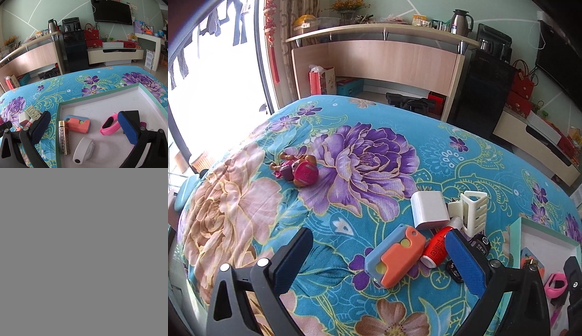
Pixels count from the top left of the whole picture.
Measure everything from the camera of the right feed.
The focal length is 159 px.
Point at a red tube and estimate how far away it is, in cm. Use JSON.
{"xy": [437, 246], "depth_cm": 15.5}
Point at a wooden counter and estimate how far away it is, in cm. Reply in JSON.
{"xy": [375, 60], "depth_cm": 110.1}
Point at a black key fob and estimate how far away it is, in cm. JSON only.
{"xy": [480, 244], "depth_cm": 15.0}
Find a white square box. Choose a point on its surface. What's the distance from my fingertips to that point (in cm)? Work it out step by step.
Where the fingertips would meet: at (378, 223), depth ≈ 13.1 cm
White square box: at (429, 213), depth ≈ 17.6 cm
Ahead = object depth - fingertip depth = 17.6 - 13.1 = 4.5 cm
Right of the fingertips ≈ 6.0 cm
Down from the fingertips ≈ 0.1 cm
Total distance = √(ahead² + right² + down²) = √(4.5² + 6.0² + 0.1²) = 7.5 cm
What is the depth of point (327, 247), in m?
0.164
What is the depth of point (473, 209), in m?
0.156
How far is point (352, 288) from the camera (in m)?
0.135
